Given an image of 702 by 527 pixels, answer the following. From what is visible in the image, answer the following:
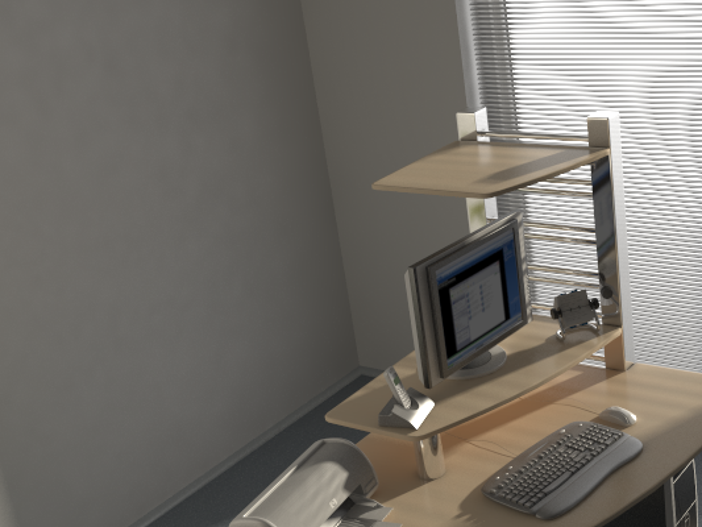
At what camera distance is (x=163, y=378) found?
4.70 m

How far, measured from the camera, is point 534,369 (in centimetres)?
345

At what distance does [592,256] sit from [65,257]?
2.06m

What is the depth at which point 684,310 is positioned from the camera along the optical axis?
4540 millimetres

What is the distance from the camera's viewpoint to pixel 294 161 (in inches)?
204

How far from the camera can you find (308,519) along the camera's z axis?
9.73 ft

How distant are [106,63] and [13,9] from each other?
0.42 metres

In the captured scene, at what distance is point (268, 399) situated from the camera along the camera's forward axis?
5.20m

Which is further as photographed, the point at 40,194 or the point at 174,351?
the point at 174,351

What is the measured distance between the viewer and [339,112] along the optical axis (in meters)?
5.19

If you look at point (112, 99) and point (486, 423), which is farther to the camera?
point (112, 99)

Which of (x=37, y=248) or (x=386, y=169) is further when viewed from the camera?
(x=386, y=169)

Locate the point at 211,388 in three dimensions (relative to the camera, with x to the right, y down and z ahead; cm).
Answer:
(-58, 52, 491)

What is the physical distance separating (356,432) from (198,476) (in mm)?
709

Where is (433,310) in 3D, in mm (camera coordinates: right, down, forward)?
(234, 132, 3280)

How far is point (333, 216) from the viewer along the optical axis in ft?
17.8

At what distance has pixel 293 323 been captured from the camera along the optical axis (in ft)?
17.3

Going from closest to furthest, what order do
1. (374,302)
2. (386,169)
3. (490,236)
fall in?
(490,236) < (386,169) < (374,302)

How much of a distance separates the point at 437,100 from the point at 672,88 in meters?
0.97

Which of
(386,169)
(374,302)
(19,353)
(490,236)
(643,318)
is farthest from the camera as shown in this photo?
(374,302)

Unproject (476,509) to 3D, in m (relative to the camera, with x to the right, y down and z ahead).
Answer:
(0.33, 0.65, 3.08)

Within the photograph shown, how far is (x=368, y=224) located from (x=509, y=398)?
6.98ft

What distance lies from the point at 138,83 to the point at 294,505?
206 centimetres
